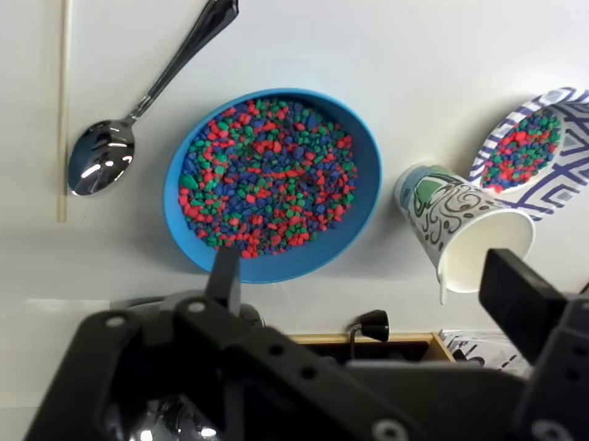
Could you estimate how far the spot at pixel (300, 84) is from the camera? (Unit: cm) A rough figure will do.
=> The camera is 37 cm from the spot at pixel (300, 84).
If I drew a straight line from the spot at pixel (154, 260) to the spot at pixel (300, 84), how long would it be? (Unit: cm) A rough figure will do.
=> Just about 22 cm.
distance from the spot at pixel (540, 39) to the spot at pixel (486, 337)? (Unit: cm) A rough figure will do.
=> Looks like 40 cm.
